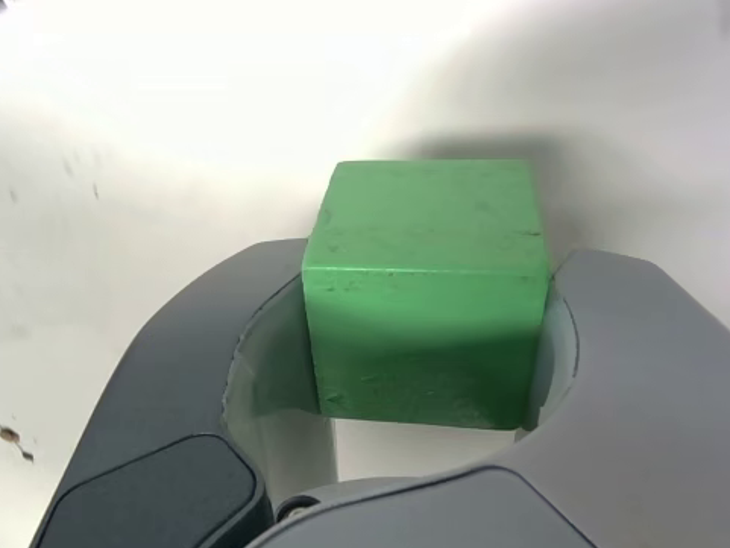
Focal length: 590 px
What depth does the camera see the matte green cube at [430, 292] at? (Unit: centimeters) 9.5 centimeters
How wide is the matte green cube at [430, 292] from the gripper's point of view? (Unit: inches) 1.5 inches
